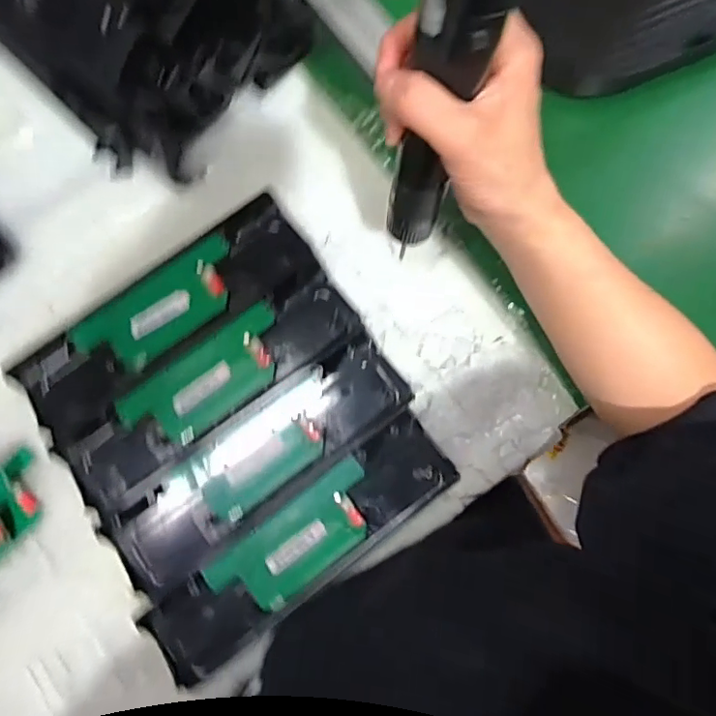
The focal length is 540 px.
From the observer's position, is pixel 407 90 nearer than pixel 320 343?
Yes

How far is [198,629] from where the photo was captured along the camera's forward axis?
38.7 cm

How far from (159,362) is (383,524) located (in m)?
0.214

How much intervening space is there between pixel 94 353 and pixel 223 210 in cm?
15.4

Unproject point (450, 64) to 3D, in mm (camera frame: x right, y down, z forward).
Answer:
(42, -133, 245)

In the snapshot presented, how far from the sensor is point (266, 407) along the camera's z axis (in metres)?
0.420

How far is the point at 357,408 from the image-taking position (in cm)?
41.6

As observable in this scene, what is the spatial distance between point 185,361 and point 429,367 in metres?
0.192

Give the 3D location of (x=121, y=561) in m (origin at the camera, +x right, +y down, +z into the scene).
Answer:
(-0.172, 0.148, 0.395)

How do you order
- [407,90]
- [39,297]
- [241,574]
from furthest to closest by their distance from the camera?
[39,297]
[241,574]
[407,90]

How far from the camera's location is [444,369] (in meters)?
0.429

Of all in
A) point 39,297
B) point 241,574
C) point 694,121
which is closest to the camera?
point 241,574

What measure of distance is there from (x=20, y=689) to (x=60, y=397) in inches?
8.49

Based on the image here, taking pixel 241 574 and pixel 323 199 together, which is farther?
pixel 323 199

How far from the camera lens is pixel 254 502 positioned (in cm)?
40.8

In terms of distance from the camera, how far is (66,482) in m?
0.405

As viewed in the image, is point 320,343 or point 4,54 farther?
point 4,54

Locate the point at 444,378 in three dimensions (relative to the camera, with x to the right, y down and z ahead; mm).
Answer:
(68, 16, 426)

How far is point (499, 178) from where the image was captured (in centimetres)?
26.6

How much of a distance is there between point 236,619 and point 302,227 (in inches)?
11.95

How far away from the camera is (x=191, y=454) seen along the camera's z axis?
0.412 metres

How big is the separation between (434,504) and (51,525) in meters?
0.286

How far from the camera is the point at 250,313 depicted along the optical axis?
0.425 metres
